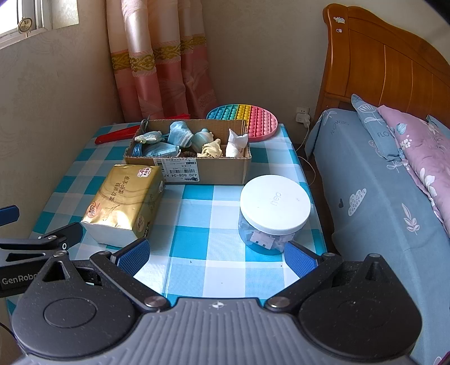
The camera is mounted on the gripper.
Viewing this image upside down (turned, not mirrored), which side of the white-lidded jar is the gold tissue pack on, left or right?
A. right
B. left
A
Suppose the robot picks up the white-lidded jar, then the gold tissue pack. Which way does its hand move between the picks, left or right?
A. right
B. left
B
